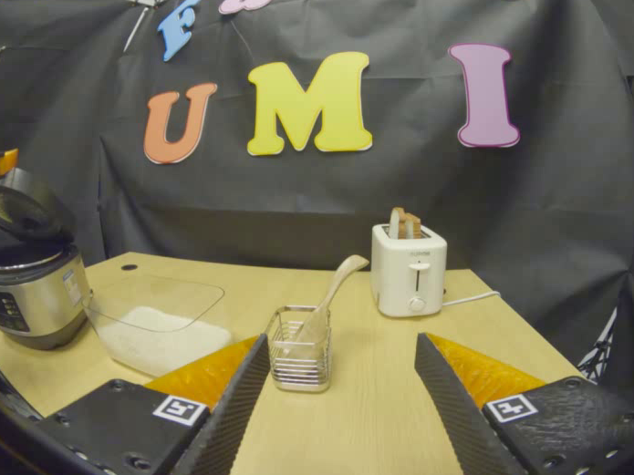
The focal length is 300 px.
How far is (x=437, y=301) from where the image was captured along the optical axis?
502 millimetres

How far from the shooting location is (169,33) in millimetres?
795

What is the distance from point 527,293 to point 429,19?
0.888m

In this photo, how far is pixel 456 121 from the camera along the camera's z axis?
57.4 cm

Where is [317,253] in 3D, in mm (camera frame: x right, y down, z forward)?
(2, 51, 795)

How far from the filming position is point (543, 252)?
579 millimetres

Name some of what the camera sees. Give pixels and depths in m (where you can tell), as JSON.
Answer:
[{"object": "wire chopstick holder", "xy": [297, 349]}, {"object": "pale wooden spoon", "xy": [348, 269], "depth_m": 0.408}, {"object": "open silver rice cooker", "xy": [30, 290]}]

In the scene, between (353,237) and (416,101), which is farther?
(353,237)

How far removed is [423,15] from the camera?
533mm

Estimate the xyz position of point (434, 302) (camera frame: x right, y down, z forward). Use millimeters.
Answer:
(215, 141, 501)

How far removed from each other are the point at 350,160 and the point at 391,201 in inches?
5.98

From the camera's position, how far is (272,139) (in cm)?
75.3

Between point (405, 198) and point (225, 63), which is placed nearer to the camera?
point (405, 198)

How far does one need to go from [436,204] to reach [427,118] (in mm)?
241

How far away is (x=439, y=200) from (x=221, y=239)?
631 millimetres

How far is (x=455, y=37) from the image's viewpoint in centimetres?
51.6

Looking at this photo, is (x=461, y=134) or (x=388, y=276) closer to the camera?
(x=388, y=276)

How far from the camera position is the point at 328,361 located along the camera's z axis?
35.2cm
